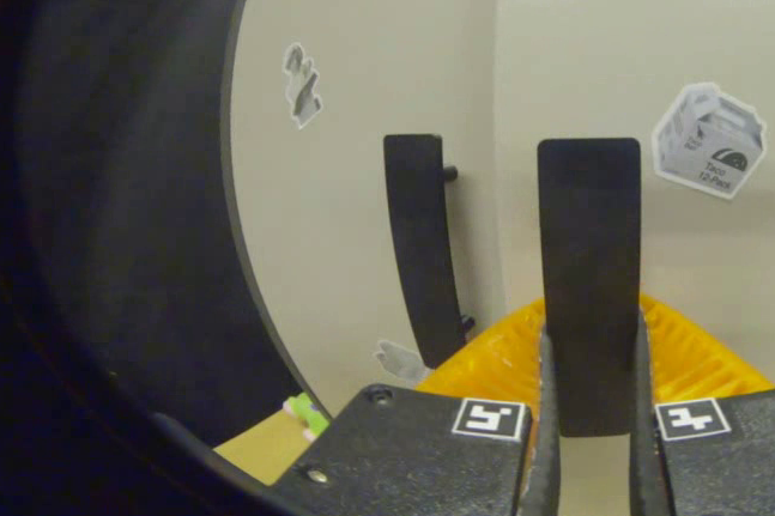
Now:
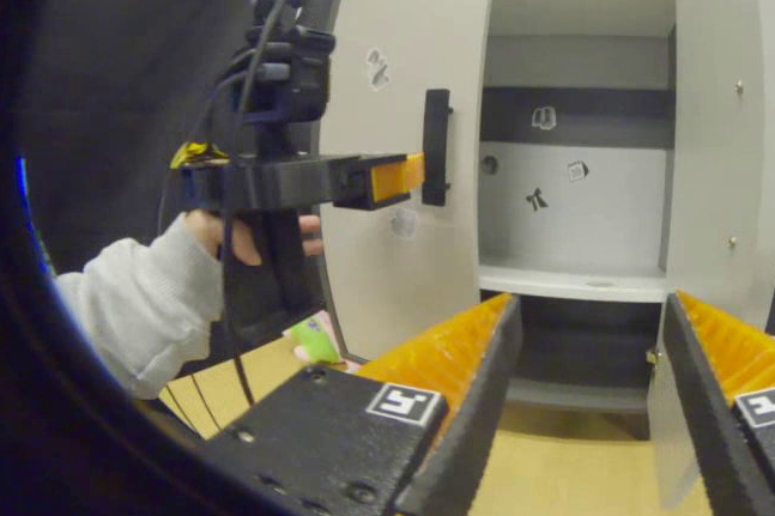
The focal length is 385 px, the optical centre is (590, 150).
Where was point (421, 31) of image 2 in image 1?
out of view
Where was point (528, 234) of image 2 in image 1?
hidden
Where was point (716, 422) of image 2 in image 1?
on the gripper
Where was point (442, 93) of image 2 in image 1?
[429, 143]
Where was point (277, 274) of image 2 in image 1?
moved
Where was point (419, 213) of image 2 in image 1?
hidden
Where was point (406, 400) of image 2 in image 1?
on the gripper
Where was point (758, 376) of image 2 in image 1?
on the gripper
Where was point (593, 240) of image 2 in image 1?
hidden
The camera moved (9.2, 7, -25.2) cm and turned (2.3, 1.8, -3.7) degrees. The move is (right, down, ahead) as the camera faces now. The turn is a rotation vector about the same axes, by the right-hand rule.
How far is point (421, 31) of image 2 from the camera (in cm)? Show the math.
Same point in image 1: out of view, so can't triangulate
Depth ≈ 43.7 cm
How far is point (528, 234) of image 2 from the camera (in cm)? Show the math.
Same point in image 1: hidden, so can't triangulate
Depth ≈ 74.6 cm
